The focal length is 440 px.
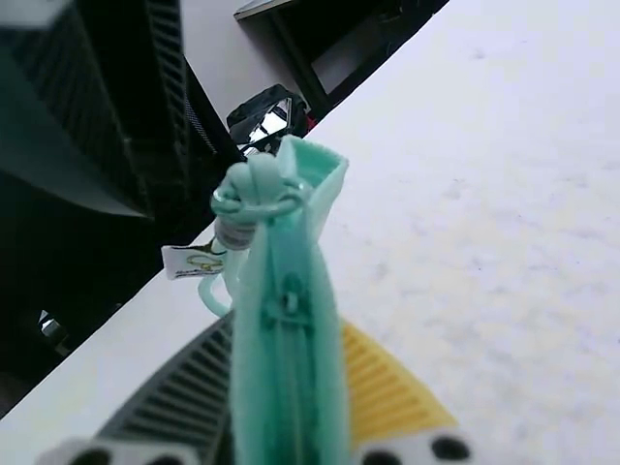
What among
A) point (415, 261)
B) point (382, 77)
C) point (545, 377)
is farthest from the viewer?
point (382, 77)

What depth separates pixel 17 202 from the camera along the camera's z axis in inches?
22.58

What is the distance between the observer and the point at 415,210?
0.990 feet

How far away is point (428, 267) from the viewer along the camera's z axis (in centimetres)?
26.2

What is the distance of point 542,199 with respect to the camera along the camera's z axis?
0.850ft

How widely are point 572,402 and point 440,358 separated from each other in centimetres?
5.7

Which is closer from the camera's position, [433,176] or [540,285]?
[540,285]

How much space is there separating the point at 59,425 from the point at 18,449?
4.1cm

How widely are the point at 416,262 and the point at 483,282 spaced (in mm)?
43

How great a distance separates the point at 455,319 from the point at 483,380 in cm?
3.6

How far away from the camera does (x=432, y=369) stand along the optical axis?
0.217 meters

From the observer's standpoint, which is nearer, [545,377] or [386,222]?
[545,377]

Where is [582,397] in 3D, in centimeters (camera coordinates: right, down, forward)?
(11.4, 6.9, 17.9)

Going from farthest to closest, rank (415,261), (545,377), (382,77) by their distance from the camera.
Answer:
1. (382,77)
2. (415,261)
3. (545,377)

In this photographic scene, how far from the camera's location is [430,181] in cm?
31.6

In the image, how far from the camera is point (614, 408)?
17.1 cm

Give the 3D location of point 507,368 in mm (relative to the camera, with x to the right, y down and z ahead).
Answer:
(94, 64, 201)

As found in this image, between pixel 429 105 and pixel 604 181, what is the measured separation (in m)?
0.173

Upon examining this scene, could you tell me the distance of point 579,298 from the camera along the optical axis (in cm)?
20.8

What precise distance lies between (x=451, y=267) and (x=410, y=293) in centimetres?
2.8

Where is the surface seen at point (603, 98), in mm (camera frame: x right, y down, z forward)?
(202, -86, 295)

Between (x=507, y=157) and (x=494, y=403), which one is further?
(x=507, y=157)

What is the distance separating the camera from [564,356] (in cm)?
19.3
